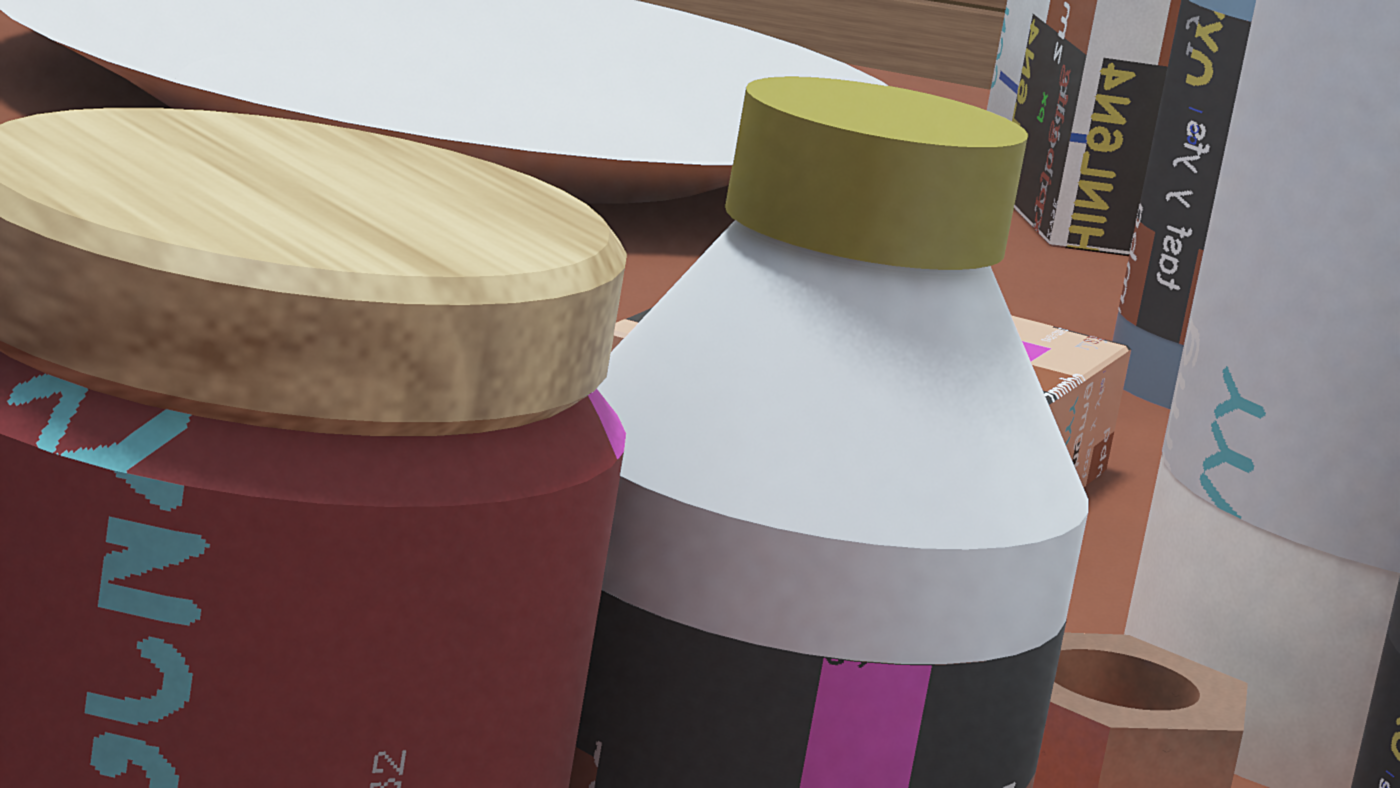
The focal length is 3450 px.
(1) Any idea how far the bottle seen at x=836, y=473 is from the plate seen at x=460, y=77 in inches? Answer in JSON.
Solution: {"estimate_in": 25.5}
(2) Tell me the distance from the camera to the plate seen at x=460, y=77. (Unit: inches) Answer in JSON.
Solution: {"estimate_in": 38.6}
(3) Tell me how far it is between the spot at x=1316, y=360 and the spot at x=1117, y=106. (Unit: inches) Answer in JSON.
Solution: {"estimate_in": 14.8}
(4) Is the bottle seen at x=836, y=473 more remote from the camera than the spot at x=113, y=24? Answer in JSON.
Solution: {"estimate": false}
